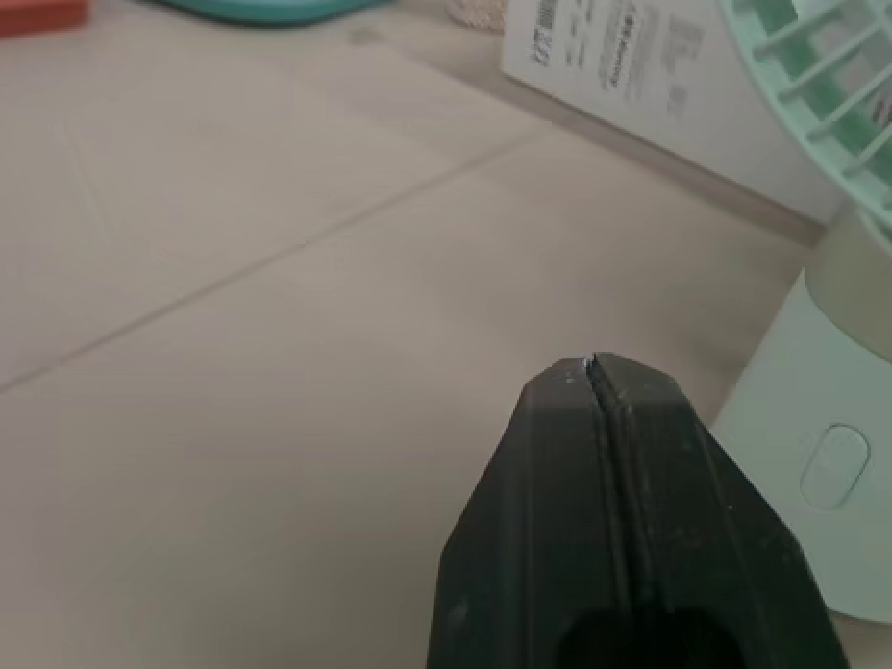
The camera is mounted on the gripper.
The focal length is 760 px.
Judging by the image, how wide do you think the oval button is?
1.1 centimetres
